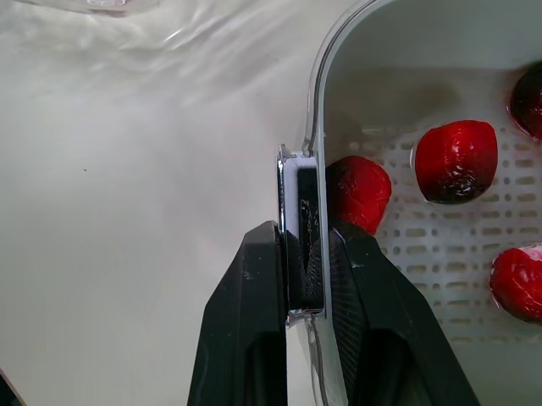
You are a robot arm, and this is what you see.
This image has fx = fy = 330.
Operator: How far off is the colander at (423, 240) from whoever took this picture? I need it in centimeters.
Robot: 14.3 centimeters or so.
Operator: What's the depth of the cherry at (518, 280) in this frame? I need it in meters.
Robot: The camera is 0.130 meters from the cherry at (518, 280).
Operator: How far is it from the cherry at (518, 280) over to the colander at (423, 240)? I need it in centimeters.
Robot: About 3.8 centimeters.
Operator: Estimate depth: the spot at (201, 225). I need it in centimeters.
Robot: The depth is 15.9 centimeters.
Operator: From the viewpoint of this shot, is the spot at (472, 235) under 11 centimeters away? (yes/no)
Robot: No
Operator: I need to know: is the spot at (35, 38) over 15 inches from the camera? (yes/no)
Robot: No
